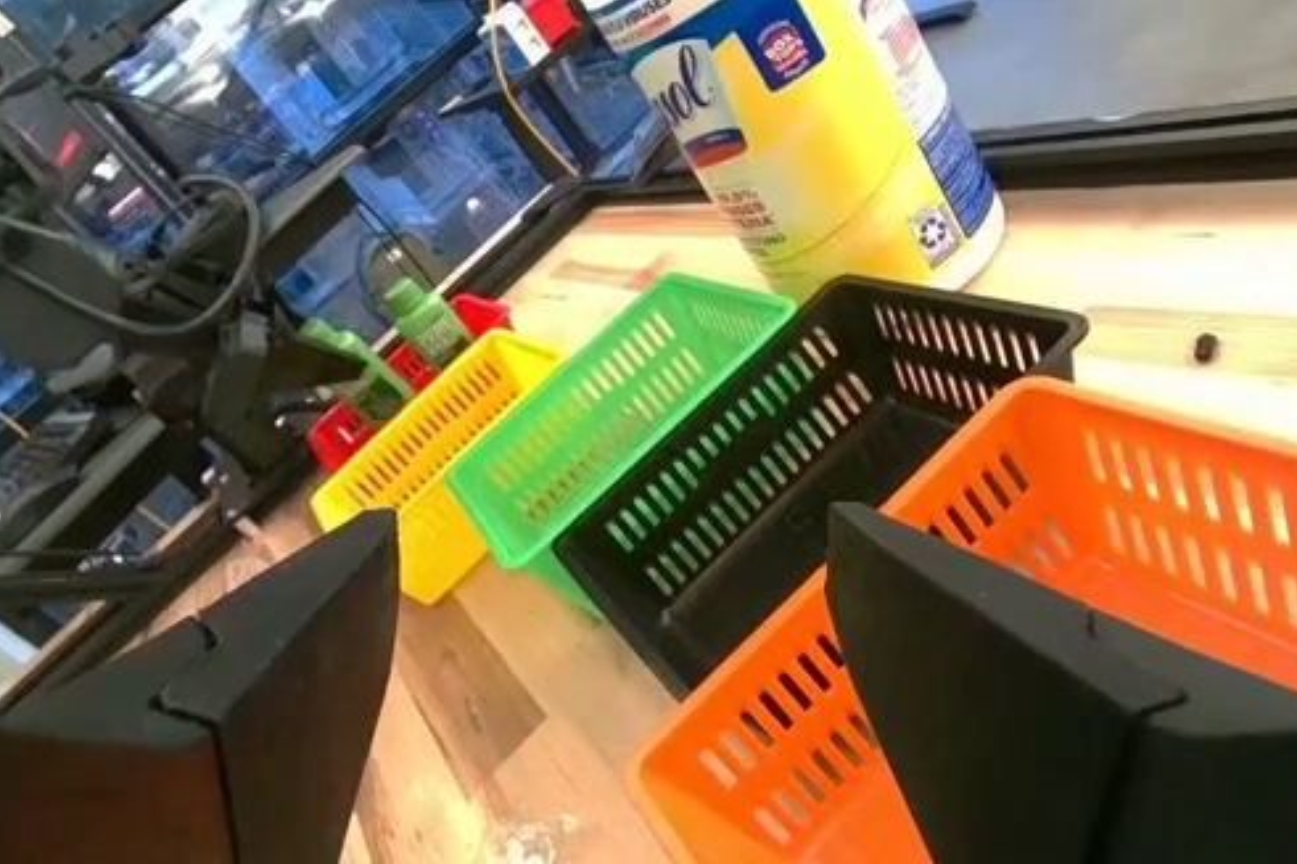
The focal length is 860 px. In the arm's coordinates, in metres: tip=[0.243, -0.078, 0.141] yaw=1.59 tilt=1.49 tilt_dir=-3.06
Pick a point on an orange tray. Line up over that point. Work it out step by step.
Orange tray: pixel (1190, 521)
Where the gripper would land: below the image
Gap right in the image ≈ 0.083 m
Gap up in the image ≈ 0.077 m
Image right, in the arm's axes = (cos(yaw), sin(yaw)) = (cos(1.59), sin(1.59)) = (-0.019, 1.000)
Image up, in the arm's axes = (-sin(yaw), cos(yaw)) = (-1.000, -0.019)
Move = gap right × image right + gap up × image up = 0.083 × (-0.019, 1.000) + 0.077 × (-1.000, -0.019) = (-0.079, 0.082) m
Target = tip + move = (0.243, -0.078) + (-0.079, 0.082) = (0.164, 0.004) m
Distance to move = √((-0.079)² + 0.082²) = 0.114 m
Lined up already (within 0.02 m)? 0.114 ≥ 0.02, so no
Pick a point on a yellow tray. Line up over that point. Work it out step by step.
Yellow tray: pixel (389, 476)
Where the gripper would land: below the image
Gap right in the image ≈ -0.214 m
Gap up in the image ≈ 0.355 m
Image right, in the arm's axes = (cos(yaw), sin(yaw)) = (cos(1.59), sin(1.59)) = (-0.019, 1.000)
Image up, in the arm's axes = (-sin(yaw), cos(yaw)) = (-1.000, -0.019)
Move = gap right × image right + gap up × image up = -0.214 × (-0.019, 1.000) + 0.355 × (-1.000, -0.019) = (-0.351, -0.221) m
Target = tip + move = (0.243, -0.078) + (-0.351, -0.221) = (-0.108, -0.299) m
Distance to move = √((-0.351)² + (-0.221)²) = 0.415 m
Lined up already (within 0.02 m)? 0.415 ≥ 0.02, so no
